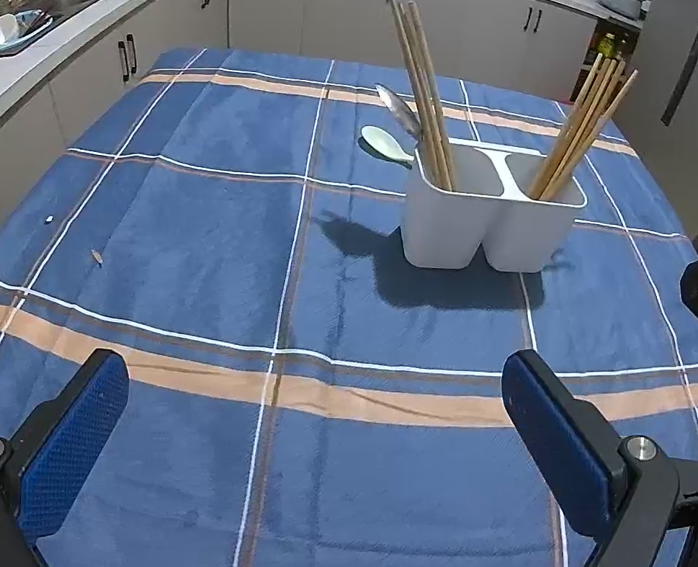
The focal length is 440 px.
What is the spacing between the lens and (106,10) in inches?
34.48

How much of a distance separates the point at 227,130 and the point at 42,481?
49.7cm

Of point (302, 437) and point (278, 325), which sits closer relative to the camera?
point (302, 437)

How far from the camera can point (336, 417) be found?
0.30 m

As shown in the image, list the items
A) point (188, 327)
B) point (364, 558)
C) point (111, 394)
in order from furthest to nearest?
point (188, 327)
point (364, 558)
point (111, 394)

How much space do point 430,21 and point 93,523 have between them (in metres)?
2.36

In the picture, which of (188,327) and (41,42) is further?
(41,42)

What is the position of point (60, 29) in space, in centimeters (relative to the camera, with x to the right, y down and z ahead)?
(-70.1, -59.7, 77.4)

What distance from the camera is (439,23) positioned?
6.426 ft

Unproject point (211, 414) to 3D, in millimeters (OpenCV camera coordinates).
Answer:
(-94, 94, 290)

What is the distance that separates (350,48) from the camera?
2.10 m

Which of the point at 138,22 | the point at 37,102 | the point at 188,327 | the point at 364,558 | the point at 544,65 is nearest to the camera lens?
the point at 364,558

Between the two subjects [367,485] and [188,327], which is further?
[188,327]

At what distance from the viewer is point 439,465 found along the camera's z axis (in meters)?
0.29

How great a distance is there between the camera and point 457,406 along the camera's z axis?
0.32 metres

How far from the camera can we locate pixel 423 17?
1.94 metres

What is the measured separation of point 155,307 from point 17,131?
66.7 cm

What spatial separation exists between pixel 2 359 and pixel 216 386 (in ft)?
0.59

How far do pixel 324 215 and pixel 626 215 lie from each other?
16.08 inches

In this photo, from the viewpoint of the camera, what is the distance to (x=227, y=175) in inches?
17.56

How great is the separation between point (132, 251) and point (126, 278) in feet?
0.10

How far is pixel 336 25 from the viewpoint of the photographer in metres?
2.00

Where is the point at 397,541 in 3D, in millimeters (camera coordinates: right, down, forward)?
(34, 169, 253)
